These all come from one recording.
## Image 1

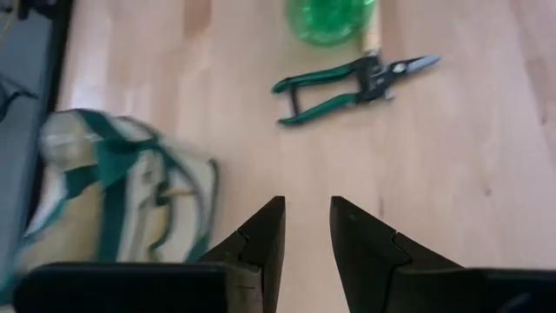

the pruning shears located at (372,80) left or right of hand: Right.
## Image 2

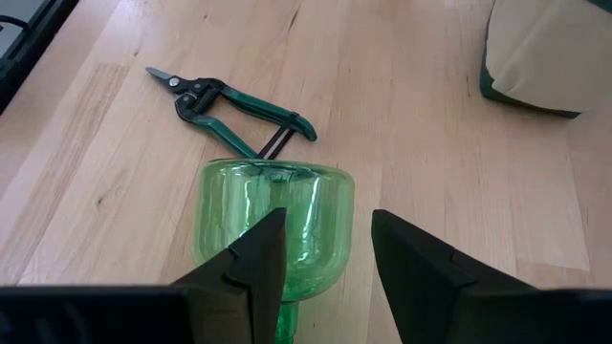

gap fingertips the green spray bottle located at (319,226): 2.4 centimetres.
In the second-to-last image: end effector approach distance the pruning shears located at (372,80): 20.2 centimetres.
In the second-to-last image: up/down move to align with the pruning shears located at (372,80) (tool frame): Up 3.3 centimetres.
